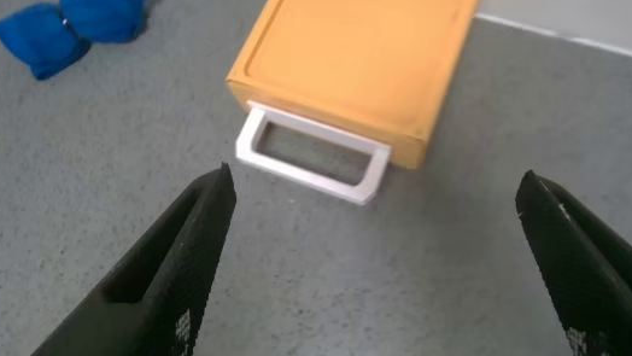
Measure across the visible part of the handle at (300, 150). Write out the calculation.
True size ≈ 14.6 cm
Endpoints: (242, 131), (382, 177)
Size in pixels = √((382 - 242)² + (177 - 131)²) = 147 px
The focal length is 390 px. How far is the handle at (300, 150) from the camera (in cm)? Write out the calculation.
Distance = focal length · true size / size in pixels = 390 · 14.6 / 147 = 38.7 cm
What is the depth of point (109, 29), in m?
0.461
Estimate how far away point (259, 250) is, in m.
0.398
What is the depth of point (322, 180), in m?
0.370
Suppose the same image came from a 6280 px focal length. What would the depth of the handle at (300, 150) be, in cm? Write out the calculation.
Distance = focal length · true size / size in pixels = 6280 · 14.6 / 147 = 623.7 cm
